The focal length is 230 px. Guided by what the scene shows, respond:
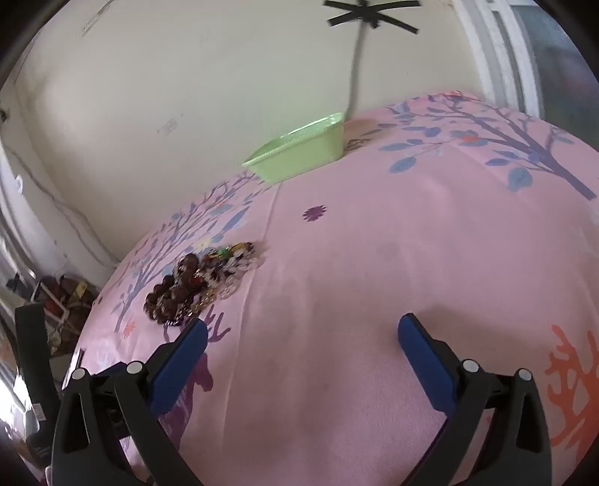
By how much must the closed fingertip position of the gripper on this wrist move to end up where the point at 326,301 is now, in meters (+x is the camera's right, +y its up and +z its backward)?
(0.015, 0.007, -0.017)

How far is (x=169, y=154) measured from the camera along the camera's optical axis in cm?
46.3

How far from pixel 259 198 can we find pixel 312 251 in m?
0.182

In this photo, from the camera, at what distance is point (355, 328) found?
0.123m

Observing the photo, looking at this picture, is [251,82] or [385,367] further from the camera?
[251,82]

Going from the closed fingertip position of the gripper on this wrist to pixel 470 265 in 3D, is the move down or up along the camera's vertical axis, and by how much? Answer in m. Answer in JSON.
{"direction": "up", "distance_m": 0.030}

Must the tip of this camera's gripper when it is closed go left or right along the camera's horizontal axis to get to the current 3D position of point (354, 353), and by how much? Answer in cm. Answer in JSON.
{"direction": "right", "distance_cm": 2.7}

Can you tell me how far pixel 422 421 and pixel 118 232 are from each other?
0.875 m

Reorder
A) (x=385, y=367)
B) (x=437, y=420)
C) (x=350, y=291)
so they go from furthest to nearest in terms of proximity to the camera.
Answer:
(x=350, y=291) → (x=385, y=367) → (x=437, y=420)

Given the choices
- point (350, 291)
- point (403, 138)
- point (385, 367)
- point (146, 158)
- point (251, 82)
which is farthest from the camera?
point (146, 158)

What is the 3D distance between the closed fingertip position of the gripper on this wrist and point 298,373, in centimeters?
3.2

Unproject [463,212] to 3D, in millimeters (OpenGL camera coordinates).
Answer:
(120, 32, -139)

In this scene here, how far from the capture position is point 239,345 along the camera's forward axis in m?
0.151

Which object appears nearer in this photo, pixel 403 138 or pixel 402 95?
pixel 403 138

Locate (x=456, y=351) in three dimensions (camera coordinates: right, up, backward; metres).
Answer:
(0.076, -0.047, -0.086)

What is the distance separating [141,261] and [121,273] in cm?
12.6

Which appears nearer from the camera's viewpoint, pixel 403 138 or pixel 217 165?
pixel 403 138

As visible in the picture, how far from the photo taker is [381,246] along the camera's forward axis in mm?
157

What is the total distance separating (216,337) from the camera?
167 mm

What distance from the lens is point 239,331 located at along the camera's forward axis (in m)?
0.162

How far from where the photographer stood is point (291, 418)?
10.0cm

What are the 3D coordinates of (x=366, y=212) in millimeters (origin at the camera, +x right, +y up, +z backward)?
(57, 37, -192)

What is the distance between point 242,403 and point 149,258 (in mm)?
427

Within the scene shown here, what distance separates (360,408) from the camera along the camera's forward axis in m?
0.090

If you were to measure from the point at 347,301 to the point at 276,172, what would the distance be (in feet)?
0.850

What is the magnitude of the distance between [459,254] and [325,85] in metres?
0.436

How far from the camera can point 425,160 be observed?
0.210m
